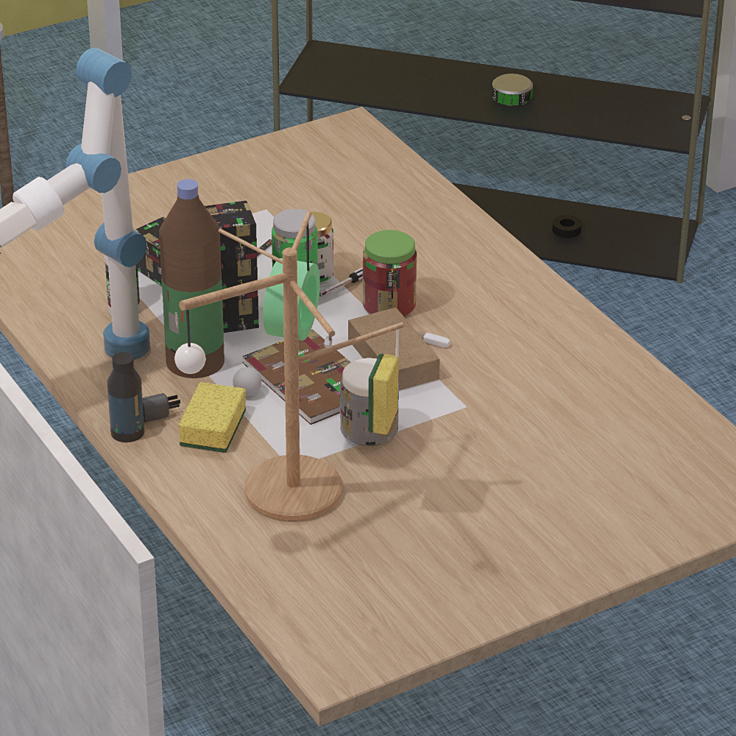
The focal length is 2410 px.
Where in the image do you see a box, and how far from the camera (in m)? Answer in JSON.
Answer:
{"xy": [411, 347], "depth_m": 3.590}

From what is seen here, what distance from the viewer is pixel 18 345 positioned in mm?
3673

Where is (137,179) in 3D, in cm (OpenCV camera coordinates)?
(-38.8, -31.7, 404.7)

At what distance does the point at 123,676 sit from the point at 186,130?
2.815m

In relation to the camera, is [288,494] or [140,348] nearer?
[288,494]

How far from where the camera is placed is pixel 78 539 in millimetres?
2880

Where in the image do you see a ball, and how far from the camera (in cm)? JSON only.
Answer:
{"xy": [190, 358], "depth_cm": 309.3}

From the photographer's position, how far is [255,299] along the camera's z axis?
366.2 cm

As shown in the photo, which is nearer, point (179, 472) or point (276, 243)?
point (179, 472)

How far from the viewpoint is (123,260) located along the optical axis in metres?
3.514

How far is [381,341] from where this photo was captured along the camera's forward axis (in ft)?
11.819

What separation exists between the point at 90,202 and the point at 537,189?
1.601 m

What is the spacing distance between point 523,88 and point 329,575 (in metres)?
2.006

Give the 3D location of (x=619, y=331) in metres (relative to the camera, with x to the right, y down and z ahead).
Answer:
(0.386, -0.056, 3.694)

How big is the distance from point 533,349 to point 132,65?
2394 millimetres

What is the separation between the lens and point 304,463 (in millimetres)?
3401

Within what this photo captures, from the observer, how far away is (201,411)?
3.456 m

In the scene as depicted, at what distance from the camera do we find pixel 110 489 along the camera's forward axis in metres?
4.479

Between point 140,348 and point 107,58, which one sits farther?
point 140,348
